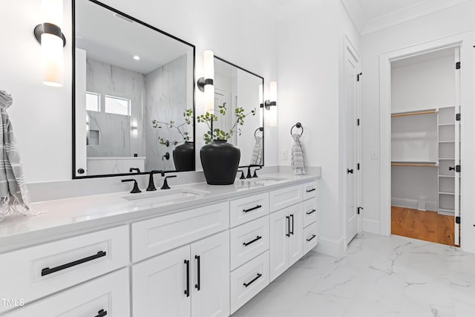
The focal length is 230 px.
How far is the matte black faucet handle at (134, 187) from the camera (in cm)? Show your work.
Endpoints: (121, 179), (141, 192)
Actual size ≈ 13.9 cm
Apparent size = √((141 − 121)² + (192 − 179)²) = 24 px
Distance = focal length × actual size / apparent size = 230 × 13.9 / 24 = 133.2 cm
